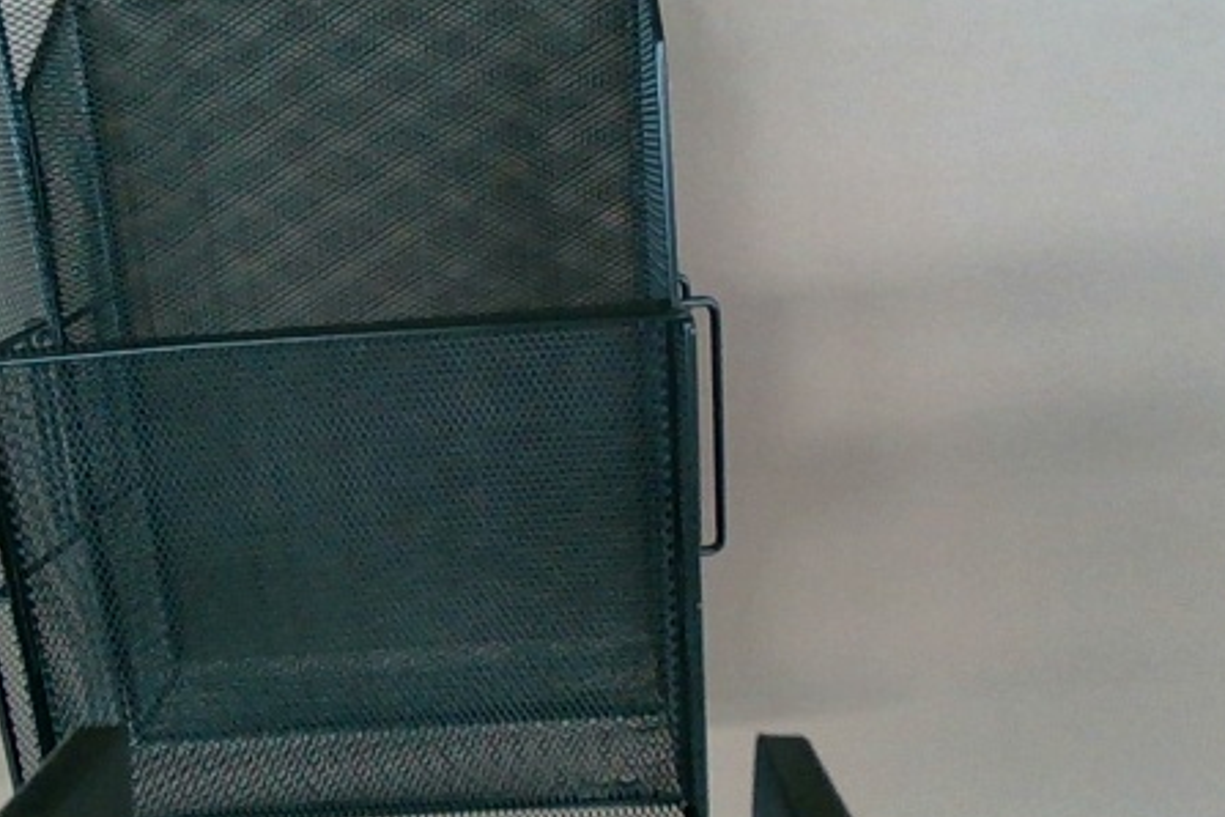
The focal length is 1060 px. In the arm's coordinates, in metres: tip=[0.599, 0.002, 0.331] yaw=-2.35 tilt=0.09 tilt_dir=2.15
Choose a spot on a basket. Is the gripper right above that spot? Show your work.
Basket: pixel (316, 404)
Spot straight below the gripper: (504, 361)
Offset right in the picture: about -0.088 m
Offset up in the picture: about -0.019 m
Picture right, in the arm's axes = (cos(yaw), sin(yaw)) = (cos(-2.35), sin(-2.35)) = (-0.703, -0.711)
Picture up, in the arm's axes = (-sin(yaw), cos(yaw)) = (0.711, -0.703)
Move = offset right * picture right + offset up * picture up = -0.088 * (-0.703, -0.711) + (-0.019) * (0.711, -0.703) = (0.048, 0.076) m
Goal = tip + move = (0.599, 0.002) + (0.048, 0.076) = (0.647, 0.078) m
Distance to move = sqrt(0.048^2 + 0.076^2) = 0.090 m
Lined up (within 0.02 m)? 0.090 >= 0.02, so no
